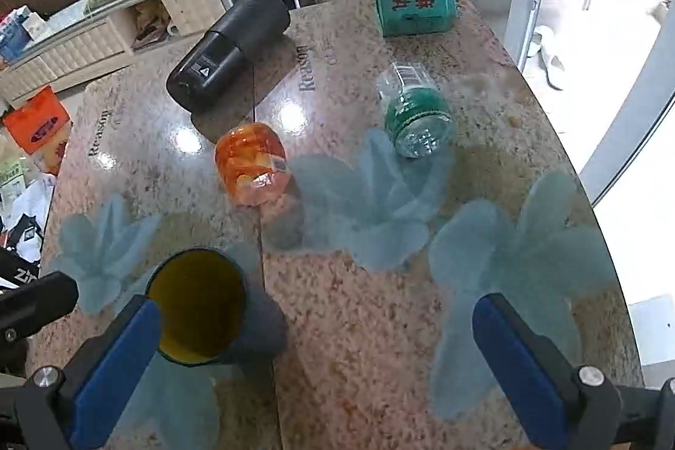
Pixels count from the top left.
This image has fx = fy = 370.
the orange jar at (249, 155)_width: 63 millimetres.
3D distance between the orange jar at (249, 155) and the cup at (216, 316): 140 millimetres.
